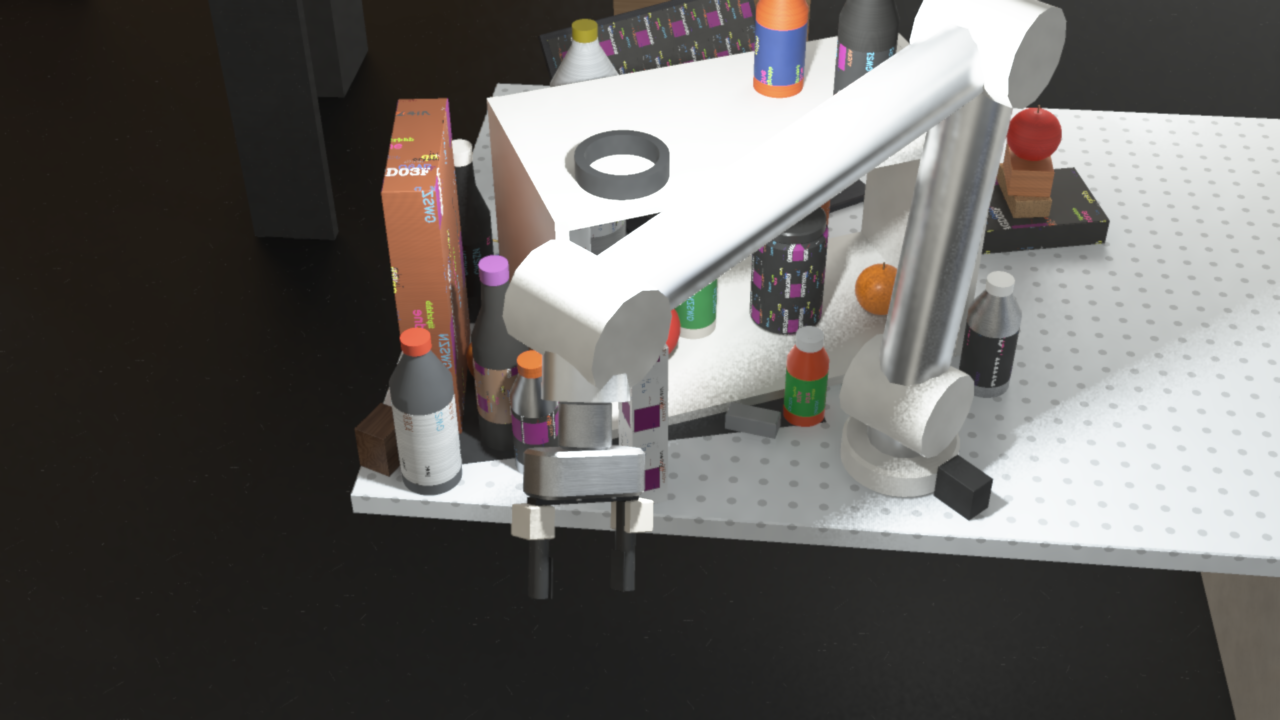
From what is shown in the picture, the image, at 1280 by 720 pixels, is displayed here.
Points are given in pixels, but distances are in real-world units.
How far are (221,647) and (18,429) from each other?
73.2 cm

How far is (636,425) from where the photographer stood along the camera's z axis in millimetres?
1556

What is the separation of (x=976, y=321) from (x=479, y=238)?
1.889 ft

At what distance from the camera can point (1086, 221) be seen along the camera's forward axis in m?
1.976

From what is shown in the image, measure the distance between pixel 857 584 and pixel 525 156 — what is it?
4.165ft

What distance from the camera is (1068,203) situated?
200.8 cm

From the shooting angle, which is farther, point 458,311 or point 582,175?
point 458,311

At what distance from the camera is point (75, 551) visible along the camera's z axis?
2.689 metres

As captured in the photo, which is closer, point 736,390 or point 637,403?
point 637,403

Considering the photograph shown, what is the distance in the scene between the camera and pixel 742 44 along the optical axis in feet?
7.191

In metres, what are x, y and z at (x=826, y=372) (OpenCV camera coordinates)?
(0.204, 0.014, 1.691)

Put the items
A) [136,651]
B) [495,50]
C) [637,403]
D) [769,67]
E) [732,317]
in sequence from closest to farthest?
[637,403] → [769,67] → [732,317] → [136,651] → [495,50]

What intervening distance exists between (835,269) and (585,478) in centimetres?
75.9

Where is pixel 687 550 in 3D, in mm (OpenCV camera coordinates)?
(82, 330, 2680)

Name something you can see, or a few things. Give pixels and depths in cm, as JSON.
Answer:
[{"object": "jar", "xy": [790, 277], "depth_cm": 177.4}]

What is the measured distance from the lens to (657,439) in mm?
1577

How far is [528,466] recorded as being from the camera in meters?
1.275

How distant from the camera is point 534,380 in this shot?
1595 millimetres
